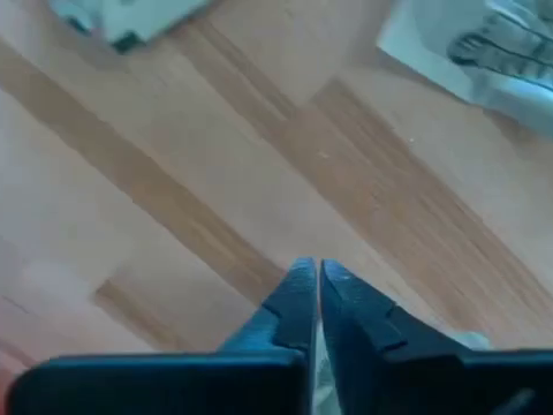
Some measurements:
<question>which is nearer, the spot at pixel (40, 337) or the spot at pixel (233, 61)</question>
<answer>the spot at pixel (233, 61)</answer>
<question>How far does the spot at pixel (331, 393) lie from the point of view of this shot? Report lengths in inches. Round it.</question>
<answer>5 inches</answer>
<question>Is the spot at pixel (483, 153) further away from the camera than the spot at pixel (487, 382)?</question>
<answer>yep</answer>
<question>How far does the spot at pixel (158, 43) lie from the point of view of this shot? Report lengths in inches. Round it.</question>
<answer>4 inches</answer>
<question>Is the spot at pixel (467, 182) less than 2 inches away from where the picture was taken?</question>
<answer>nope</answer>
